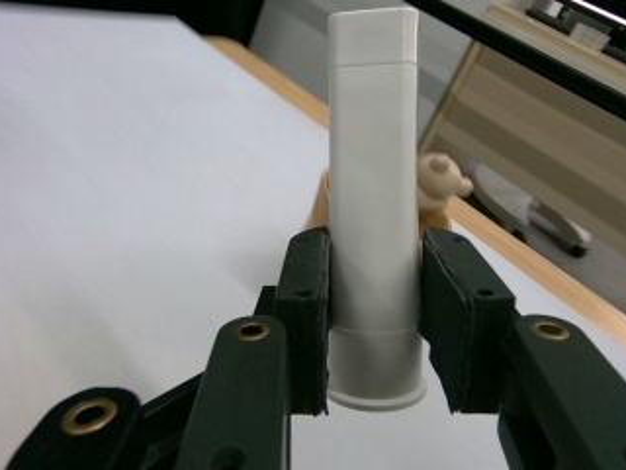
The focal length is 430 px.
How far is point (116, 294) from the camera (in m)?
0.215
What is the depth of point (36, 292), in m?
0.200
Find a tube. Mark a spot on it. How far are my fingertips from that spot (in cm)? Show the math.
Where the fingertips would meet: pixel (373, 259), depth: about 11.2 cm
Tube: pixel (372, 196), depth: about 8.3 cm
Forward = object depth - fingertip depth = 8.3 - 11.2 = -2.9 cm
Right of the fingertips: about -0.2 cm
Down from the fingertips: about -1.4 cm
Distance = sqrt(forward^2 + right^2 + down^2) = sqrt((-2.9)^2 + (-0.2)^2 + (-1.4)^2) = 3.2 cm
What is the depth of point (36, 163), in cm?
26.5
